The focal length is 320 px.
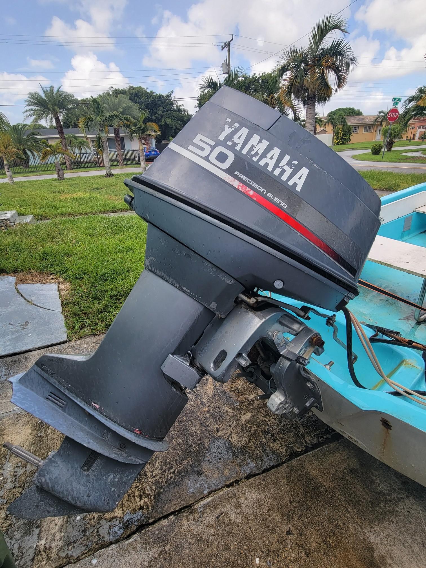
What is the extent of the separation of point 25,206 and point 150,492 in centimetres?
721

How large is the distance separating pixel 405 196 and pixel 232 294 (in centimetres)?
293

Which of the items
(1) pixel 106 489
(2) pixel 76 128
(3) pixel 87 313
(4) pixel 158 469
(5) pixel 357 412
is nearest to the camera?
(1) pixel 106 489

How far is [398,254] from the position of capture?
6.25 ft

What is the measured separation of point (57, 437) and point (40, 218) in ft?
17.7

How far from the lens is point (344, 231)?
1032 mm

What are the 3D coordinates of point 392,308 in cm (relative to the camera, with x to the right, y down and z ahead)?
(118, 16, 210)

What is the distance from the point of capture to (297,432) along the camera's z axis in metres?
1.61

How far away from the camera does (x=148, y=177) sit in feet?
3.31

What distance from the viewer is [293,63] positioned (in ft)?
33.8

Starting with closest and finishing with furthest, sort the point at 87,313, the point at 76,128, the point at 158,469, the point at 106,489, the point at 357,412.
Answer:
the point at 106,489 → the point at 357,412 → the point at 158,469 → the point at 87,313 → the point at 76,128

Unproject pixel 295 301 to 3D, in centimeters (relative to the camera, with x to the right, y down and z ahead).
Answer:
(45, 9, 175)

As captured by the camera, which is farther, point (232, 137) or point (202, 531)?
point (202, 531)

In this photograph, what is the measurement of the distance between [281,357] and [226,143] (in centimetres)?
70

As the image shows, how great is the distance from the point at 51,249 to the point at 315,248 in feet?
12.5

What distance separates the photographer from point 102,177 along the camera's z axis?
13.9 meters

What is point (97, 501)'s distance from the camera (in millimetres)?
896

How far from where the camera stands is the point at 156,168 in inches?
40.4

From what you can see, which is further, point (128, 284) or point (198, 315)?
point (128, 284)

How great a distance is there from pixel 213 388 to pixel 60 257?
2.76 metres

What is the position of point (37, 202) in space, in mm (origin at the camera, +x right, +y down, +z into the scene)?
(-4078, -1878, 7367)

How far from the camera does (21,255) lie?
3.80 m

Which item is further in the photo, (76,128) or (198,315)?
(76,128)
